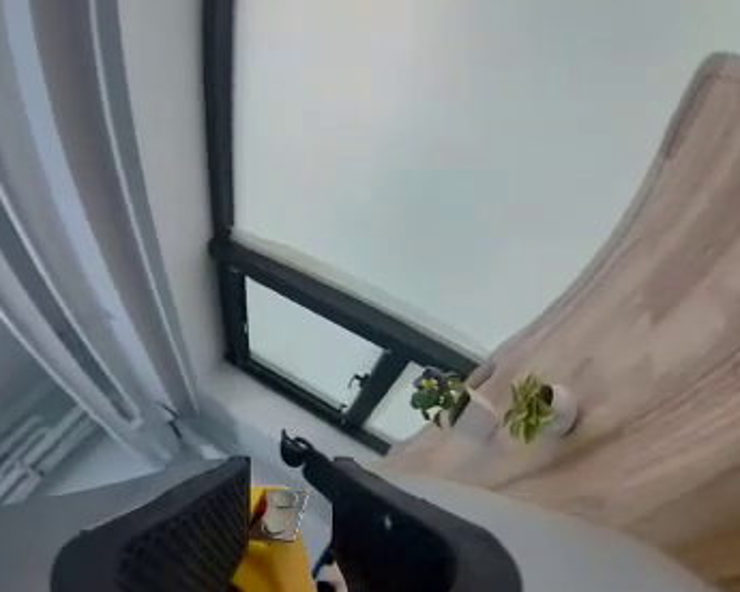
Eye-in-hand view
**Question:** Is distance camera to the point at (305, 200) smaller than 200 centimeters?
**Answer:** yes

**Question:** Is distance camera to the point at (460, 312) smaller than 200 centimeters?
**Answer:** yes

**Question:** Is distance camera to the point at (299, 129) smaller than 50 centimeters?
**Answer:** no

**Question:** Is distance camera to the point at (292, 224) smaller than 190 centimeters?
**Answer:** yes

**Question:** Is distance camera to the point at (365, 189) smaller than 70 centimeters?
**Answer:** no

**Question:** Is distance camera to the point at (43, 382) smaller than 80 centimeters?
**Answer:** no

